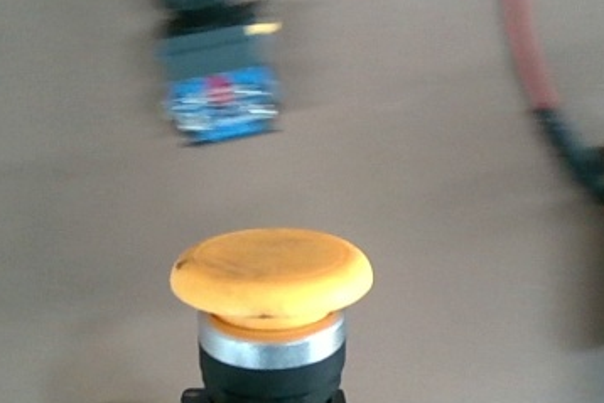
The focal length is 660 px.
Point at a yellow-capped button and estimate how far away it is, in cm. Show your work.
Pixel: (257, 277)
Opposite edges: (171, 279), (372, 279)
Span in the image = 372 − 171 = 201 px
True span ≈ 3.8 cm
Depth = focal length × true span ÷ span in the image = 660 × 3.8 ÷ 201 = 12.5 cm
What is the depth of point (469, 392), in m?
0.343
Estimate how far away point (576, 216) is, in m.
0.301
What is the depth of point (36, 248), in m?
0.270
